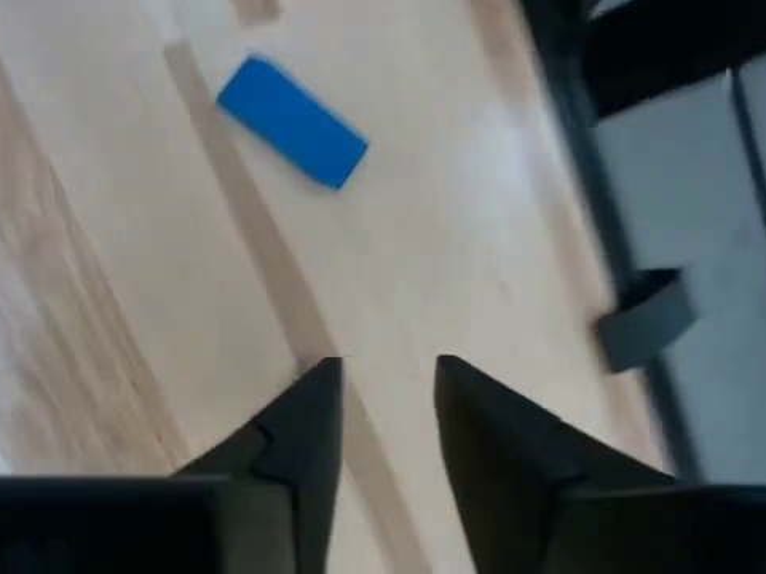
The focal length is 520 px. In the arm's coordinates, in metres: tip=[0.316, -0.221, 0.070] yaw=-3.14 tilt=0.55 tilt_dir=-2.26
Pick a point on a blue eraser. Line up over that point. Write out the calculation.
Blue eraser: pixel (264, 98)
Where the gripper would land: (295, 360)
Error right in the image ≈ -0.014 m
Error up in the image ≈ 0.090 m
Image right, in the arm's axes = (cos(yaw), sin(yaw)) = (cos(-3.14), sin(-3.14)) = (-1.000, -0.002)
Image up, in the arm's axes = (-sin(yaw), cos(yaw)) = (0.002, -1.000)
Move = error right × image right + error up × image up = -0.014 × (-1.000, -0.002) + 0.090 × (0.002, -1.000) = (0.014, -0.090) m
New position = tip + move = (0.316, -0.221) + (0.014, -0.090) = (0.330, -0.311) m
Distance to move = √(0.014² + (-0.090)²) = 0.091 m
Lined up before the move (within 0.02 m)? 0.091 ≥ 0.02, so no
